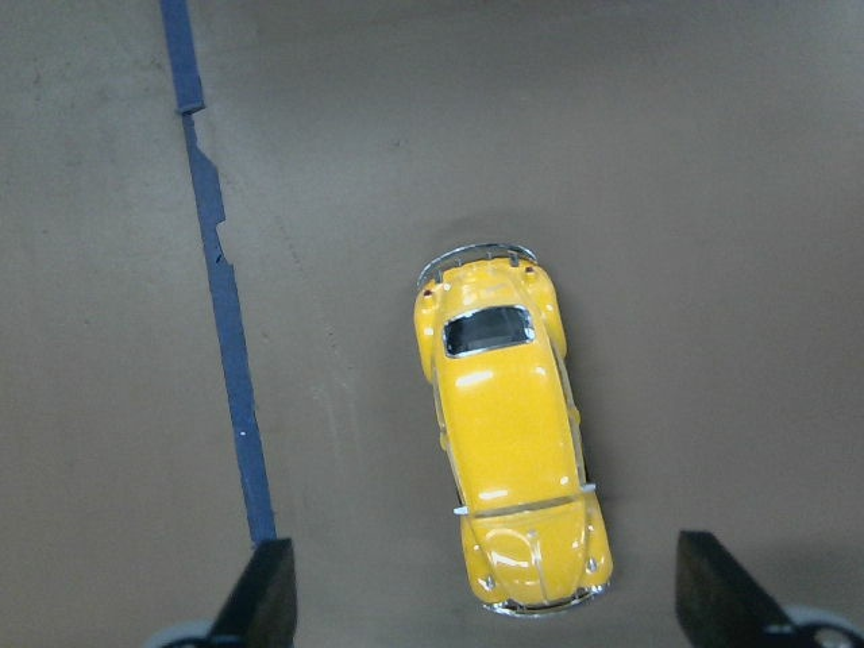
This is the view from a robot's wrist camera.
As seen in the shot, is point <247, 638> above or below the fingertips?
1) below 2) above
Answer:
1) below
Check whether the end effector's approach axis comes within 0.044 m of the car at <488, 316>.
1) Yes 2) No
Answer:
2) No
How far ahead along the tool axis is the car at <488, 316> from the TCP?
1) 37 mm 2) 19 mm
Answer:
1) 37 mm
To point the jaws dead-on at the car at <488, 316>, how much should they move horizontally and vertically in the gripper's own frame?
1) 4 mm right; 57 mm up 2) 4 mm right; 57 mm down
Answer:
1) 4 mm right; 57 mm up
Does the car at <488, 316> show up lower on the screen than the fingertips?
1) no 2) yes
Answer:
1) no
